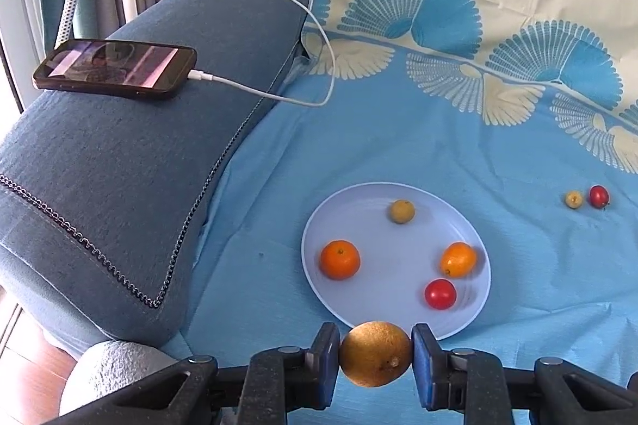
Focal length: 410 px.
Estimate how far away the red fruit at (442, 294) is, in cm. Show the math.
Real size ≈ 3.2 cm
Endpoints: (423, 294), (457, 294)
Apparent size = 457 − 423 = 34 px
Depth = focal length × real size / apparent size = 410 × 3.2 / 34 = 38.6 cm
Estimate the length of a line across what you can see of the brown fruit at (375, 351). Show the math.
Real size ≈ 2.3 cm
Endpoints: (375, 321), (375, 387)
Apparent size = 387 − 321 = 66 px
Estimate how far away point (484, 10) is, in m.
0.613
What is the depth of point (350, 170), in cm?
48.6
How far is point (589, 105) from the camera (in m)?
0.656
